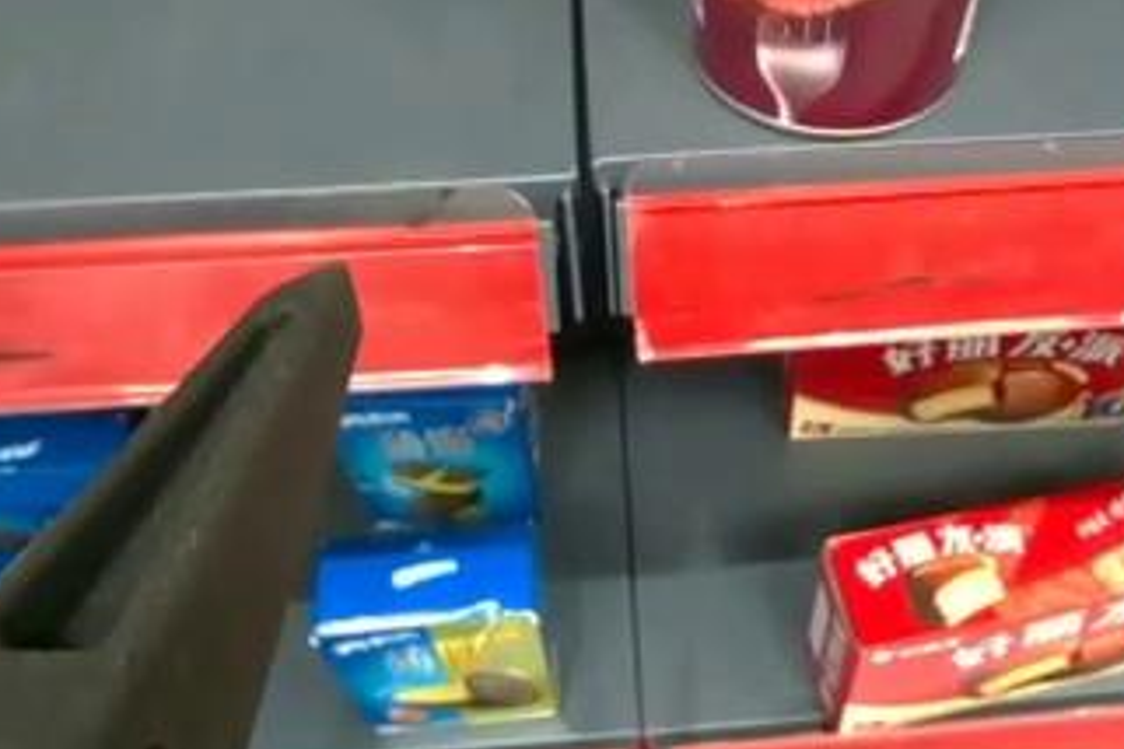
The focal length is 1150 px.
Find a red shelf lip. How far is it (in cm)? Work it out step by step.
Position in the image: (33, 327)
Endpoints: (72, 244), (81, 404)
Apparent size = sqrt((81 - 72)^2 + (404 - 244)^2) = 160 px
Actual size ≈ 3.7 cm
Depth = focal length * actual size / apparent size = 1150 * 3.7 / 160 = 26.6 cm
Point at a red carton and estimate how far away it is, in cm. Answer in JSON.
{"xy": [1034, 593], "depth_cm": 50.2}
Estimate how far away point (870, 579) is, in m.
0.506
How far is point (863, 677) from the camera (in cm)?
50.9
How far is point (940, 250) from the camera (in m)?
0.260
